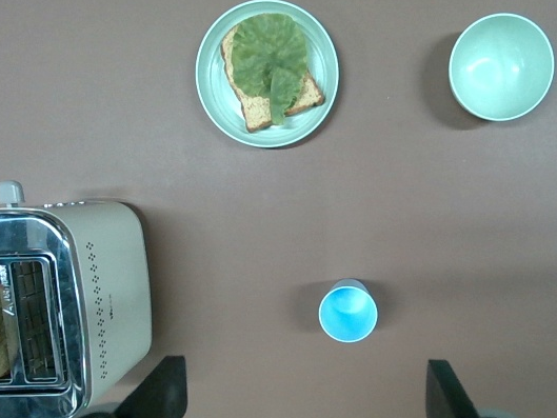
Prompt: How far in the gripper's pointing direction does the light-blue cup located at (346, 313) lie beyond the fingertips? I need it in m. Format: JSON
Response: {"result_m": 0.429}

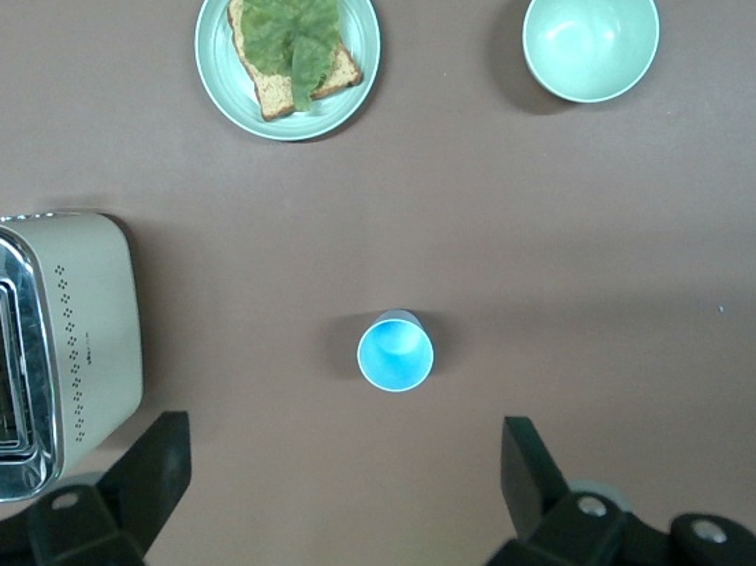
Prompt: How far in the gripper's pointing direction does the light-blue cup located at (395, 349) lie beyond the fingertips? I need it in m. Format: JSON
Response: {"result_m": 0.431}

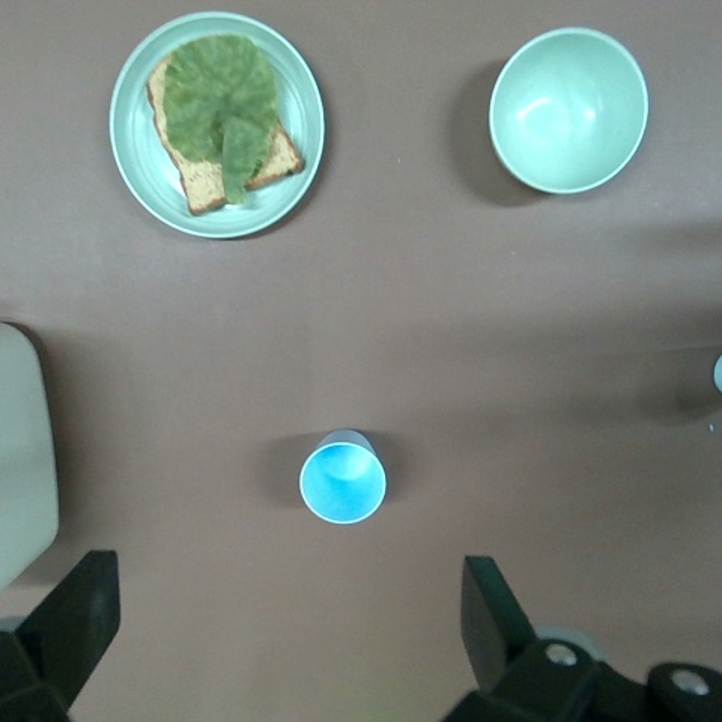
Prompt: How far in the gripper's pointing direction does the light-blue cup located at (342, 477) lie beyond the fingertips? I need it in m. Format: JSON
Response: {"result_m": 0.417}

